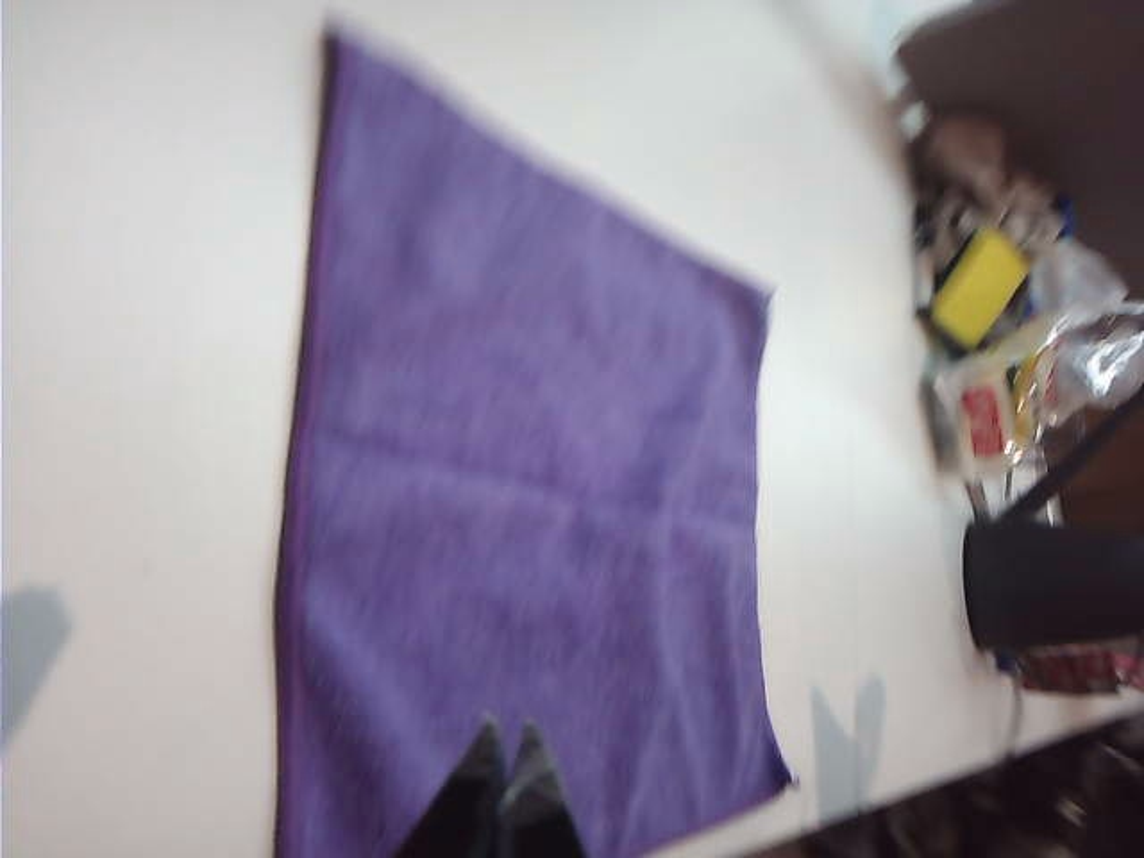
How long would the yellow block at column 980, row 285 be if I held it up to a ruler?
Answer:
Roughly 4.5in.
